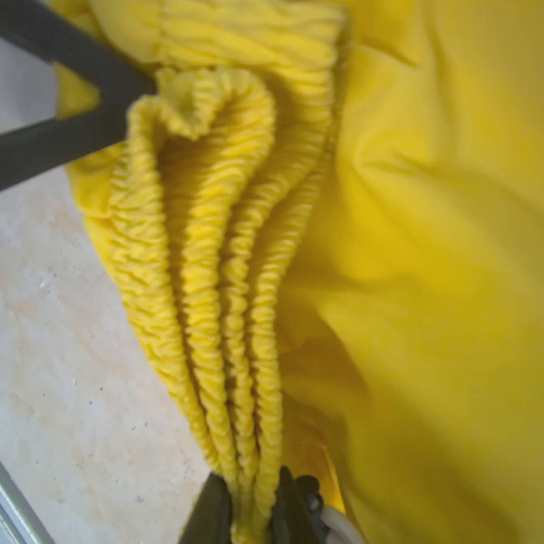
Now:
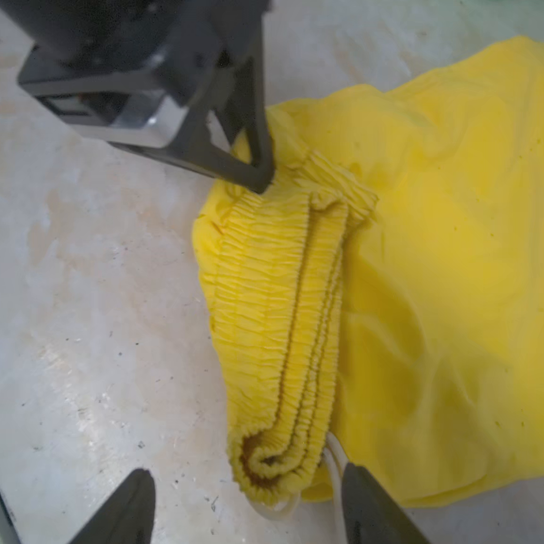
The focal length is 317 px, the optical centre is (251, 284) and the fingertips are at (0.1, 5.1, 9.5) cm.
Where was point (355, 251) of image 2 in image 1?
[348, 157]
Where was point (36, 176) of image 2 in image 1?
out of view
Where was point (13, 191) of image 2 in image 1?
out of view
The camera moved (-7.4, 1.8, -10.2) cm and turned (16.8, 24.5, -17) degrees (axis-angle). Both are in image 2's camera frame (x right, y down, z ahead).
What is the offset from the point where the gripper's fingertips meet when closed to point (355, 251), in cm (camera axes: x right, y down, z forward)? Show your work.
Same point in image 1: (348, 157)
Lens distortion: small
Corrected for the turn = (348, 157) rotated by (-16.8, -24.5, 17) degrees = (225, 270)
Parallax in x = 225 - 355 = -130 px
Pixels from centre = 225 - 251 = -26 px
Depth = (focal length * move right - pixels from centre * move ahead) / parallax = (317 * (-7.4) - (-26) * (-10.2)) / (-130) = (-2345.8 - 265.2) / (-130) = -2611 / (-130) = 20.1 cm
Right of the camera = (x - centre x) * depth / focal length = (355 - 251) * 20.1 / 317 = 6.6 cm
Down from the camera = (y - centre y) * depth / focal length = (251 - 284) * 20.1 / 317 = -2.1 cm
Offset = (right, down, depth) - fingertips = (6.6, -2.1, 20.1) - (0.1, 5.1, 9.5) = (6.5, -7.2, 10.6) cm
Is that point where the fingertips would close? no
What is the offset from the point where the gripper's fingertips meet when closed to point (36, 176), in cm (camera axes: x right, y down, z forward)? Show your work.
Same point in image 1: out of view, so can't triangulate
Estimated depth: about 20.9 cm
Right of the camera: about -14.2 cm
Down from the camera: about -6.7 cm
Offset = (right, down, depth) - fingertips = (-14.2, -6.7, 20.9) - (0.1, 5.1, 9.5) = (-14.3, -11.8, 11.4) cm
Is that point where the fingertips would close? no
